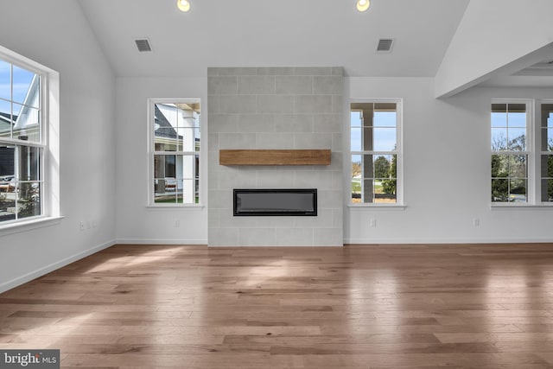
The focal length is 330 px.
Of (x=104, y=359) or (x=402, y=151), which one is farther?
(x=402, y=151)

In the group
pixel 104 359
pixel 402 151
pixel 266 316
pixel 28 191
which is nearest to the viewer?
pixel 104 359

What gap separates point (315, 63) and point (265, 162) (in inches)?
68.4

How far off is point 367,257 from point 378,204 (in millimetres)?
1232

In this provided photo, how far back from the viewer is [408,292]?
3084 millimetres

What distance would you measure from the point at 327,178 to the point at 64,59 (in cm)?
383

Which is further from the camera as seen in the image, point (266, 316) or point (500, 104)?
point (500, 104)

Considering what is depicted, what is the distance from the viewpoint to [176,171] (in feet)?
17.7

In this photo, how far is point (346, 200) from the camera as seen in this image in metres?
5.35

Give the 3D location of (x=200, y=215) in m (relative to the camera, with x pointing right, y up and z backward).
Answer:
(-1.23, -0.50, -5.32)

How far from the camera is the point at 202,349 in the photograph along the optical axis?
6.73ft

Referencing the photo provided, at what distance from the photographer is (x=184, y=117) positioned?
542 cm

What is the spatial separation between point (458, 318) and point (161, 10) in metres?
4.85

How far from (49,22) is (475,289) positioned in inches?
209

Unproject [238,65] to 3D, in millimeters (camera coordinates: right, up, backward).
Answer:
(-584, 1852, -5125)

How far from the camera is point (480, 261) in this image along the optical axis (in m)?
4.23

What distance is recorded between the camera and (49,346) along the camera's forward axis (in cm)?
209

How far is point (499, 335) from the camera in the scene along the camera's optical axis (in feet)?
7.34

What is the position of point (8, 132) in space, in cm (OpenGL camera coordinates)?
(-272, 52, -334)

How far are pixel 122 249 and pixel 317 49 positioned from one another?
4.18m

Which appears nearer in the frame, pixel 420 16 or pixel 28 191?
pixel 28 191

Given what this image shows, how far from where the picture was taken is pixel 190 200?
5406 mm

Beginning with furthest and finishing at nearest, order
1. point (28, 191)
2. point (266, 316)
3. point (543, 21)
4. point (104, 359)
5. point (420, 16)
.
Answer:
point (420, 16) > point (28, 191) > point (543, 21) > point (266, 316) > point (104, 359)
